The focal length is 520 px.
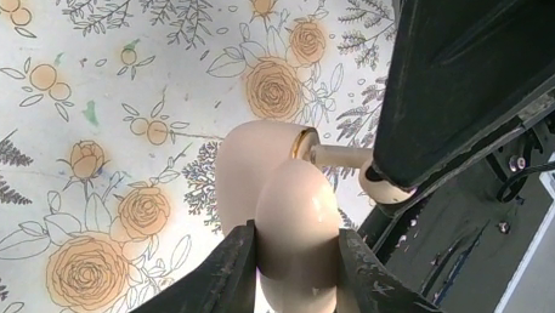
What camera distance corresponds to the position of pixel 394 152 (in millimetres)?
134

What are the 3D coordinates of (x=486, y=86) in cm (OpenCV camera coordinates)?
(5.6, -1.9, 13.7)

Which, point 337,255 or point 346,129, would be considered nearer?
point 337,255

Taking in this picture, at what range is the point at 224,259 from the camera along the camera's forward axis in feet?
0.374

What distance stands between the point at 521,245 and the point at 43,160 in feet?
1.230

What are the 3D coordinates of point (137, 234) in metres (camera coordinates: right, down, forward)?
(-0.073, 0.041, 0.276)

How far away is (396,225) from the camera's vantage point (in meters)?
0.370

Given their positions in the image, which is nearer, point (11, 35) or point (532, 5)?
point (532, 5)

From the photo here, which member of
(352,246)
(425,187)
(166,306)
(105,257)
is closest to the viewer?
(166,306)

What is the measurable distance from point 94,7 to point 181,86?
0.192ft

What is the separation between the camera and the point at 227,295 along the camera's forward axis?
0.094 meters

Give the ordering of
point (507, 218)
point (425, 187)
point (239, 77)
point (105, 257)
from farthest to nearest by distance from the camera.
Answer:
point (507, 218)
point (239, 77)
point (105, 257)
point (425, 187)

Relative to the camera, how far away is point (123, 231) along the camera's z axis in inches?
10.73

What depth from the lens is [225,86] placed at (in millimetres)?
305

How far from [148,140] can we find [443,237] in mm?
233

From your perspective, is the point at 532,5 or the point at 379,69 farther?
the point at 379,69

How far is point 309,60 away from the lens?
335 mm

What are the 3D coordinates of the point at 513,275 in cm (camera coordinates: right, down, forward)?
(19.9, 10.1, 42.8)

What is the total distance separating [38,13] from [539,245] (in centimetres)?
42.4

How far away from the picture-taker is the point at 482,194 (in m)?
0.410

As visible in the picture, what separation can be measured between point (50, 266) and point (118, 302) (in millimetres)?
39

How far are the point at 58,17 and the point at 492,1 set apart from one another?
0.674 ft

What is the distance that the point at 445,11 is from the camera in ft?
0.472
